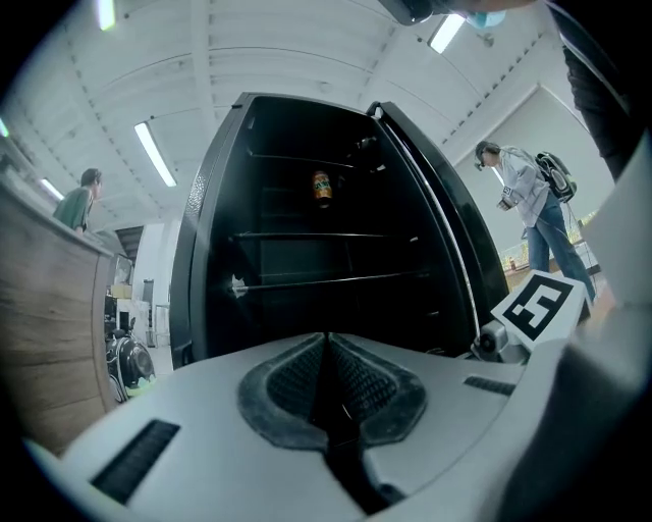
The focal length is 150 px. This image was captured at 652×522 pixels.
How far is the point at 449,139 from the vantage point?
227.1 centimetres

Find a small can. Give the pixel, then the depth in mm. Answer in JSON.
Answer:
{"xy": [323, 189], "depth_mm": 447}

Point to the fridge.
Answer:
[336, 236]
